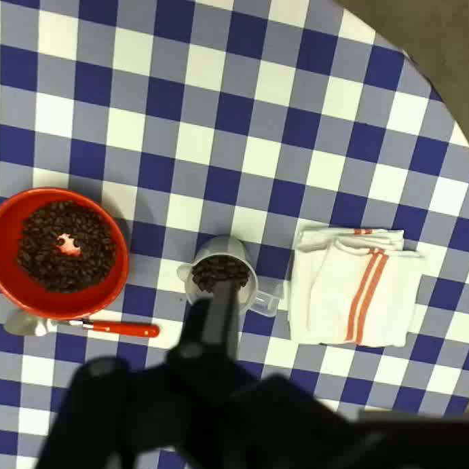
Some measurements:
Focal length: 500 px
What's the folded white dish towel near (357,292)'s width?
17.1 cm

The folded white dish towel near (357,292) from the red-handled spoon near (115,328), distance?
32.3 cm

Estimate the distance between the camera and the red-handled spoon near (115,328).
65.9 cm

